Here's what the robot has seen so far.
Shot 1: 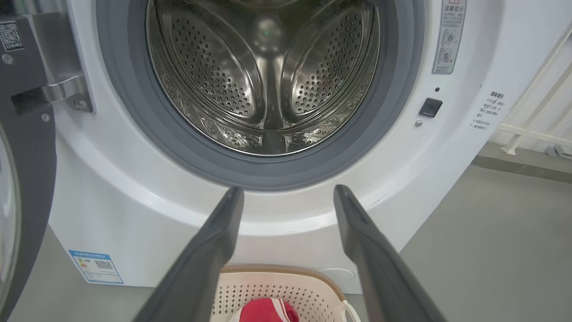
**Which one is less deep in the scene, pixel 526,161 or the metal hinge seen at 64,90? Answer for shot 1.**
the metal hinge seen at 64,90

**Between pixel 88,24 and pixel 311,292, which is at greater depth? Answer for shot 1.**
pixel 311,292

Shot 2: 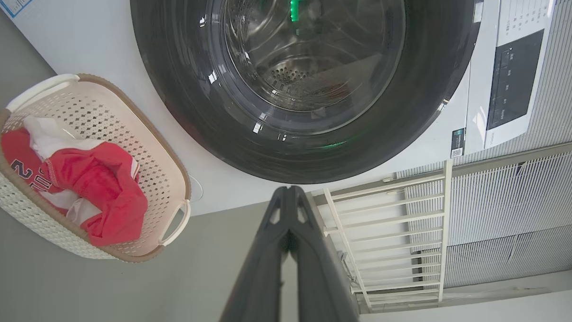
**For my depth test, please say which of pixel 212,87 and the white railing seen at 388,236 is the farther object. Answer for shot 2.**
the white railing seen at 388,236

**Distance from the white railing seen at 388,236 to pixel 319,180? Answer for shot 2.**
approx. 190.5 centimeters

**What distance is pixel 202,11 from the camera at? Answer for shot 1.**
approx. 52.5 centimeters

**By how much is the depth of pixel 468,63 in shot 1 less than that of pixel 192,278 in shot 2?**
37.7 centimeters

